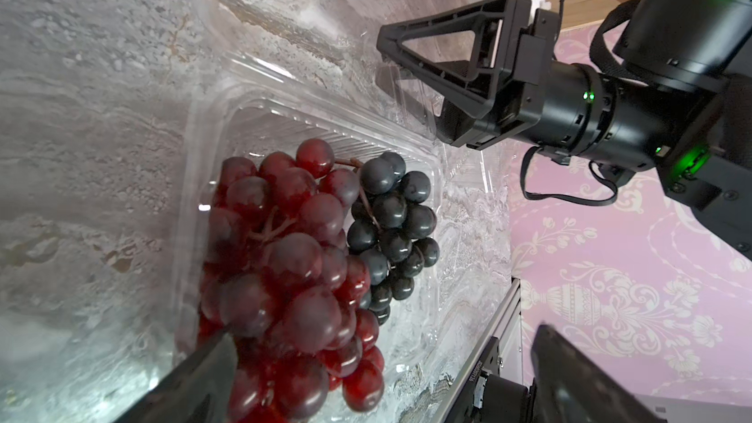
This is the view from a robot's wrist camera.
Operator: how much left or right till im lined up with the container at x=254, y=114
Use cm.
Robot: Left: 7.1 cm.
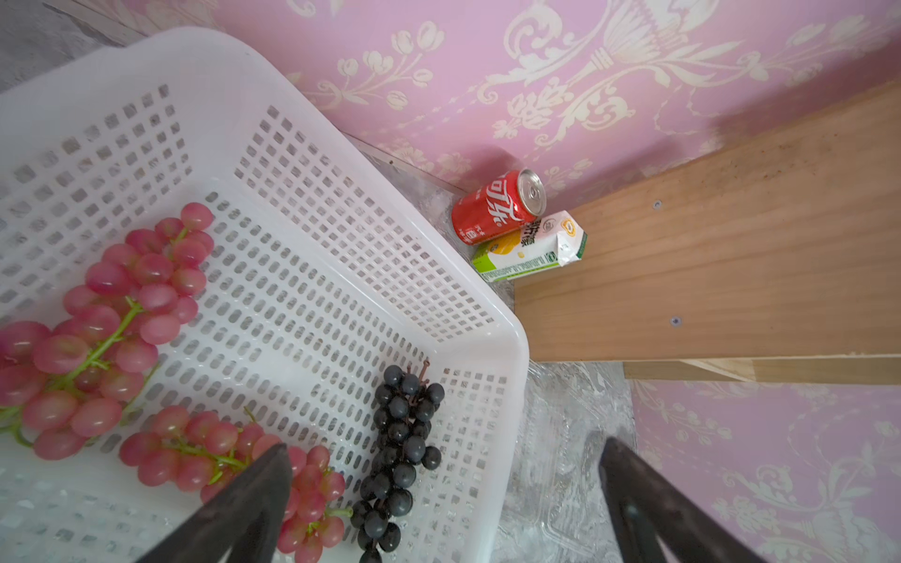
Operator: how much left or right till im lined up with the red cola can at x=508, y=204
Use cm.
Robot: Right: 7.0 cm.
